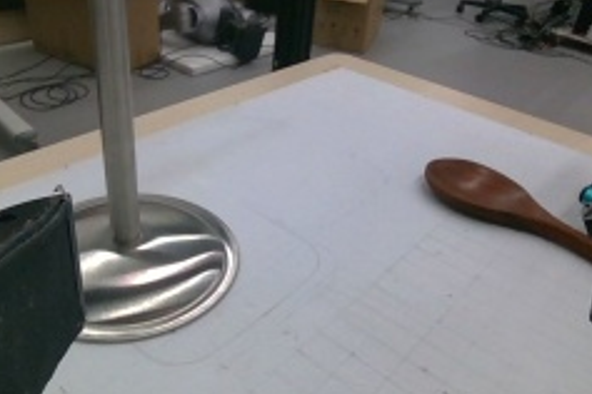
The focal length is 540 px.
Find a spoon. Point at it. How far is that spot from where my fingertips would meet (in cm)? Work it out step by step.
Where the fingertips would meet: pixel (329, 225), depth: about 11.4 cm
Spoon: pixel (500, 200), depth: about 44.2 cm
Forward = object depth - fingertip depth = 44.2 - 11.4 = 32.8 cm
Right of the fingertips: about 16.8 cm
Down from the fingertips: about 0.1 cm
Distance = sqrt(forward^2 + right^2 + down^2) = sqrt(32.8^2 + 16.8^2 + 0.1^2) = 36.9 cm
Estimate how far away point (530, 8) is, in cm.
362.2
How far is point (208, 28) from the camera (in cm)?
247.8
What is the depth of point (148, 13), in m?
2.203
